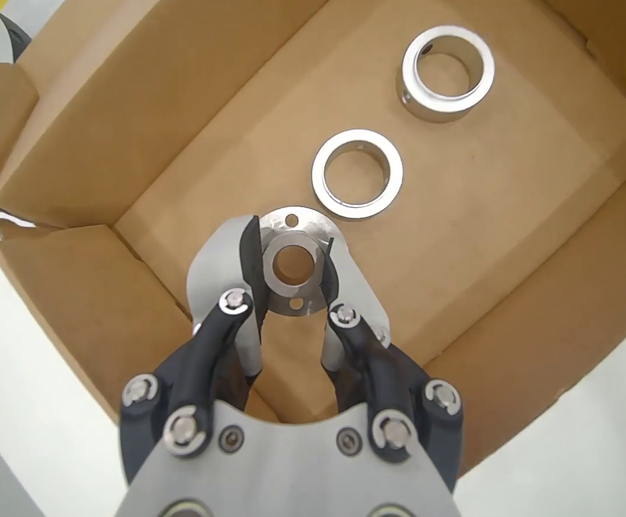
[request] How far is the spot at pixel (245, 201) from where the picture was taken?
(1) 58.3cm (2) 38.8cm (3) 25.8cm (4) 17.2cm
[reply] (4) 17.2cm
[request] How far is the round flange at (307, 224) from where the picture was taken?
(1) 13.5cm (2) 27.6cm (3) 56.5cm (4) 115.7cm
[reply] (1) 13.5cm
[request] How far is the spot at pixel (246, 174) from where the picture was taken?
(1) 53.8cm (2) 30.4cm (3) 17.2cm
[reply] (3) 17.2cm
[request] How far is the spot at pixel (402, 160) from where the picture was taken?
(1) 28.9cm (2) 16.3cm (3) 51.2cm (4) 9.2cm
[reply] (2) 16.3cm
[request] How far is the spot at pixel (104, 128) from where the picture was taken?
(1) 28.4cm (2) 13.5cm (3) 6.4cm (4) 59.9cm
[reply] (2) 13.5cm
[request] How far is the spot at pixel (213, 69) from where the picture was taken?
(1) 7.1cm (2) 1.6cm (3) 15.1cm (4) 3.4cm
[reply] (3) 15.1cm
